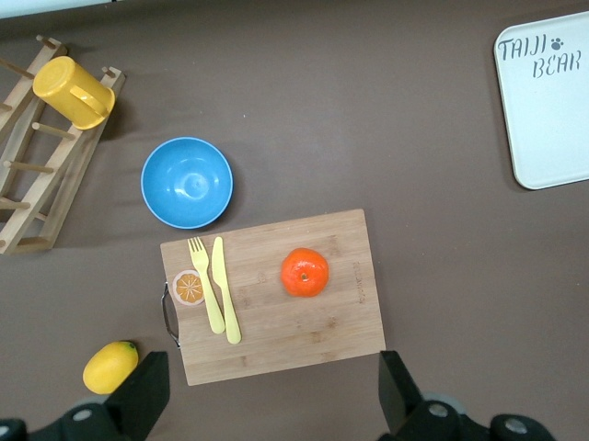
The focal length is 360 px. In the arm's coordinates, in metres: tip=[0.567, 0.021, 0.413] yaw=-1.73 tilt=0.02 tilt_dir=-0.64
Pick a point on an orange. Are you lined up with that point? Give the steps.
Orange: at (306, 272)
Where the gripper would land: (289, 245)
Error right in the image: about 0.023 m
Error up in the image: about -0.033 m
Image right, in the arm's axes = (cos(yaw), sin(yaw)) = (cos(-1.73), sin(-1.73)) = (-0.159, -0.987)
Image up, in the arm's axes = (-sin(yaw), cos(yaw)) = (0.987, -0.159)
Move = error right * image right + error up * image up = 0.023 * (-0.159, -0.987) + (-0.033) * (0.987, -0.159) = (-0.036, -0.017) m
Target = tip + move = (0.567, 0.021) + (-0.036, -0.017) = (0.531, 0.004) m
Distance to move = sqrt((-0.036)^2 + (-0.017)^2) = 0.040 m
Lined up (within 0.02 m)? 0.040 >= 0.02, so no
